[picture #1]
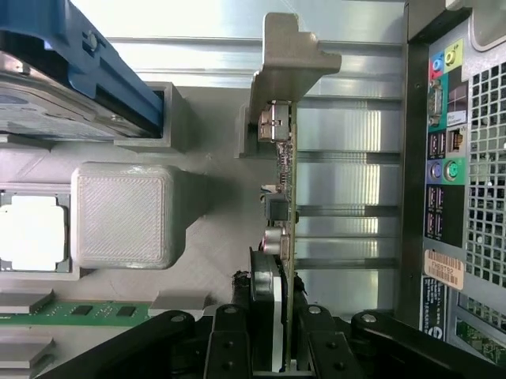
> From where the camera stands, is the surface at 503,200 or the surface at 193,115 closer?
the surface at 503,200
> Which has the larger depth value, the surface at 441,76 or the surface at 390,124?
the surface at 390,124
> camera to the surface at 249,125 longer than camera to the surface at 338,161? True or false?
false
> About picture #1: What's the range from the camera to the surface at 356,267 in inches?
about 9.2 inches
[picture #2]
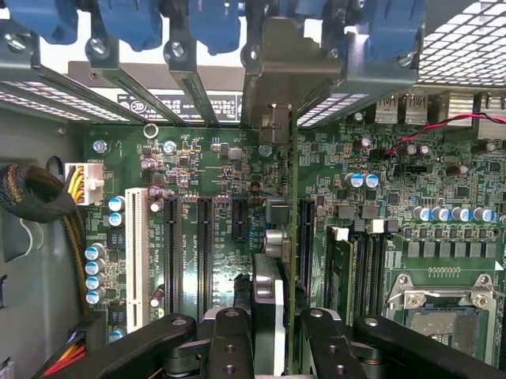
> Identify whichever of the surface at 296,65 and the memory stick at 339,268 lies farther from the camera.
the memory stick at 339,268
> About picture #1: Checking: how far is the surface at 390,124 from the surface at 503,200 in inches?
about 3.8 inches
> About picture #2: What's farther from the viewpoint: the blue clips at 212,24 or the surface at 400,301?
the surface at 400,301
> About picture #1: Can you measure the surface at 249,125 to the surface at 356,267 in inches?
about 5.3 inches
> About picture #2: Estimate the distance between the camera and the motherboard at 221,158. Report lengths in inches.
about 7.5 inches
